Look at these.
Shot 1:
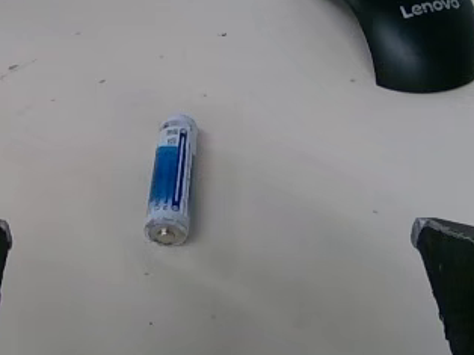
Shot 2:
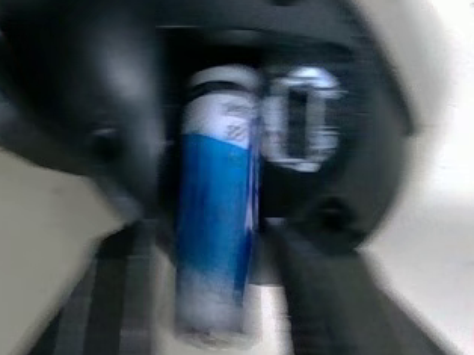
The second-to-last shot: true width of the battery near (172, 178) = 1.3 centimeters
